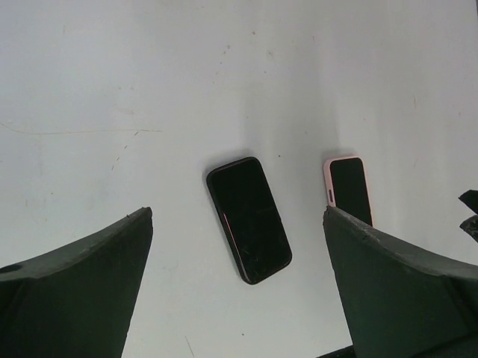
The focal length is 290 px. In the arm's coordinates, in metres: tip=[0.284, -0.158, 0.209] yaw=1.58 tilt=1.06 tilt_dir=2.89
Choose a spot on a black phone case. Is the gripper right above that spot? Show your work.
Black phone case: pixel (241, 268)
Spot straight below the gripper: (165, 216)
Error right in the image ≈ 0.092 m
Error up in the image ≈ -0.064 m
Image right, in the arm's axes = (cos(yaw), sin(yaw)) = (cos(1.58), sin(1.58)) = (-0.009, 1.000)
Image up, in the arm's axes = (-sin(yaw), cos(yaw)) = (-1.000, -0.009)
Move = error right × image right + error up × image up = 0.092 × (-0.009, 1.000) + (-0.064) × (-1.000, -0.009) = (0.063, 0.093) m
New position = tip + move = (0.284, -0.158) + (0.063, 0.093) = (0.347, -0.065) m
Length of the move = √(0.063² + 0.093²) = 0.112 m
Lined up (within 0.02 m)? 0.112 ≥ 0.02, so no
